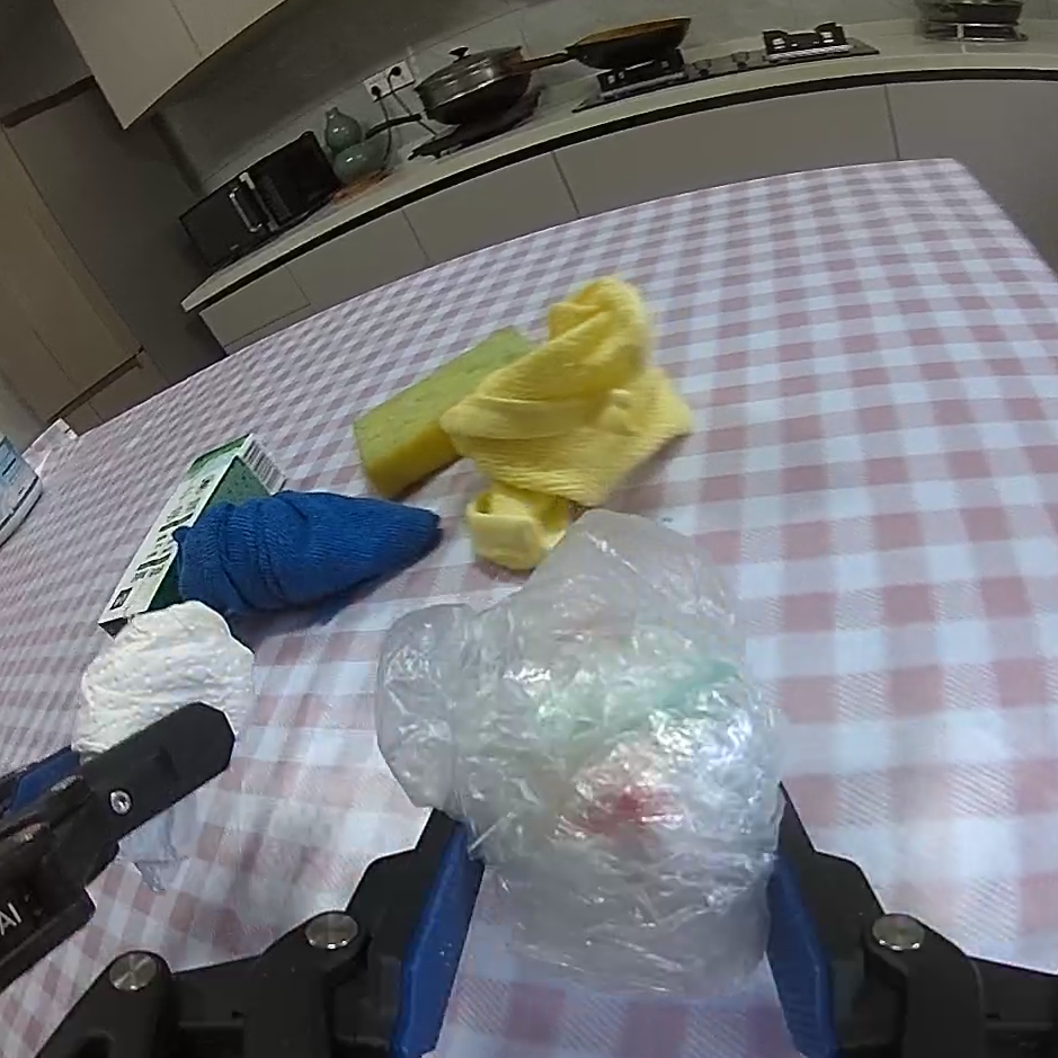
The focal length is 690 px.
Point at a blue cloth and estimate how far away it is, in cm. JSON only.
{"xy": [292, 548], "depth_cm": 25.3}
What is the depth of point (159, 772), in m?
0.127
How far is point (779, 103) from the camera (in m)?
1.142
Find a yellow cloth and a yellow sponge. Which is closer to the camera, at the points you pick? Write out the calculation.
Yellow cloth: pixel (567, 420), depth: about 22.8 cm
Yellow sponge: pixel (405, 445), depth: about 29.4 cm
Comparison: 22.8 < 29.4
Closer: yellow cloth
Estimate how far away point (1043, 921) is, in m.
0.117
